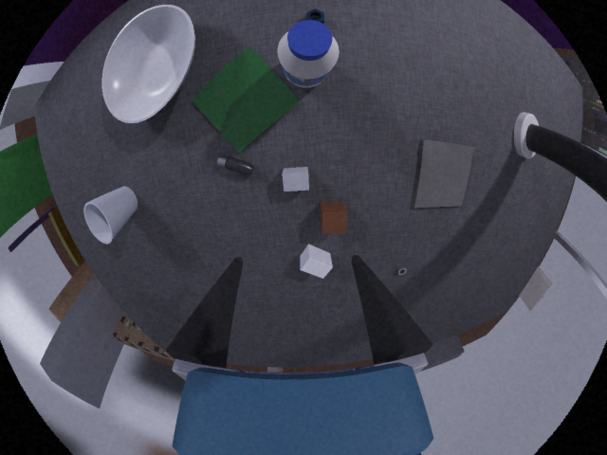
gripper has to go left to reach the block at (333,217)? (yes/no)
No

I need to point straight at the tile at (442,173). How much left/right, how much up/down (inches)? Write numbers in words.
Eight inches to the right, then one inch up

How big is the sideways gap from the hand to the plug, and which way (inches)? Write numbers in words.
Three inches to the left

Does the block at (296,179) lie closer than 10 inches to the tips of the claw? (yes/no)
Yes

How far away along the pointing direction is the tile at (245,99) from the gripper fingertips (inches)? Write numbers in words.
Six inches

Q: Based on the wrist camera image, which vertical direction must the end effector shift to point directly at the nut at (316,13)?
Up

how should u move the fingers to reach the surface at (462,122) (side, height, depth)
I need it in inches. Write numbers in words.
Nine inches to the right, then four inches up, then five inches forward

Estimate the left/right move needed to align the gripper with the nut at (316,13). I need it in inches. Write numbers in words.
One inch to the right

